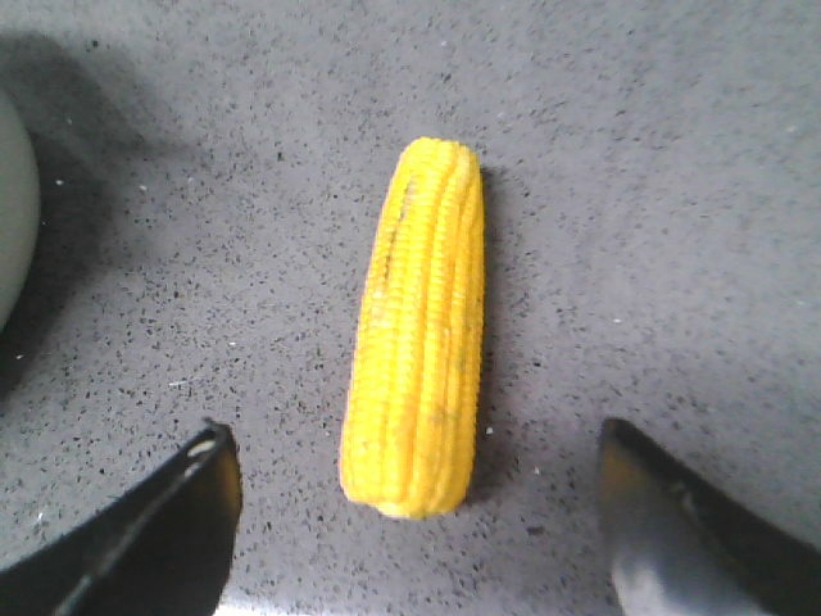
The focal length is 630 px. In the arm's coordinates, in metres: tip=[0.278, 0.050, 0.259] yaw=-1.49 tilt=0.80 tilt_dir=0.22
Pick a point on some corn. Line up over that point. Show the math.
Corn: at (408, 430)
Where the gripper would land: (472, 525)
Offset right in the image ≈ -0.017 m
Offset up in the image ≈ 0.028 m
Image right, in the arm's axes = (cos(yaw), sin(yaw)) = (cos(-1.49), sin(-1.49)) = (0.081, -0.997)
Image up, in the arm's axes = (-sin(yaw), cos(yaw)) = (0.997, 0.081)
Move = offset right × image right + offset up × image up = -0.017 × (0.081, -0.997) + 0.028 × (0.997, 0.081) = (0.027, 0.019) m
New position = tip + move = (0.278, 0.050) + (0.027, 0.019) = (0.305, 0.069) m
Length of the move = √(0.027² + 0.019²) = 0.033 m
Already lined up (within 0.02 m)? 0.033 ≥ 0.02, so no
